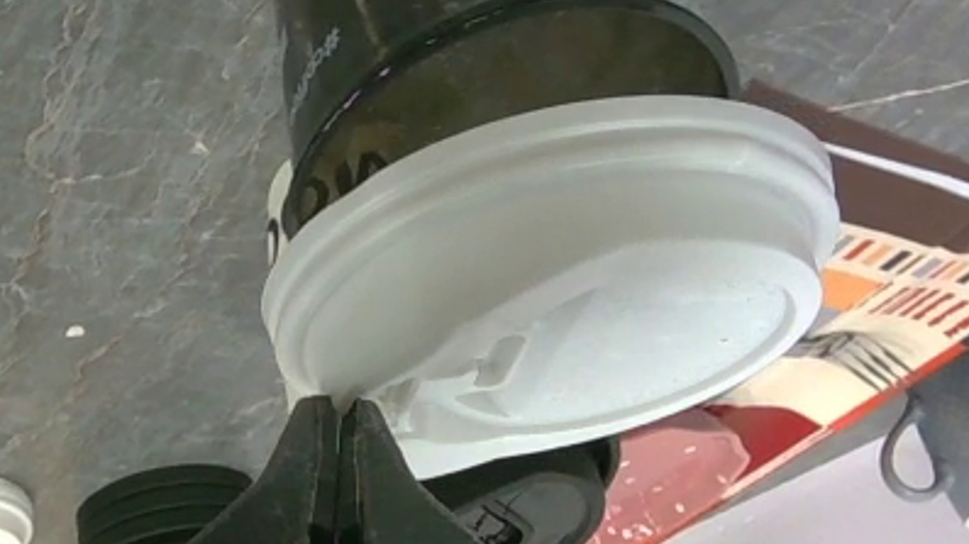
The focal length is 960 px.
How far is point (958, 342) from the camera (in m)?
0.517
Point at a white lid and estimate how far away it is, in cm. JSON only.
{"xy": [569, 272], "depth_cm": 12.4}
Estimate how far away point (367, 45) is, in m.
0.156
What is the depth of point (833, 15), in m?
0.305
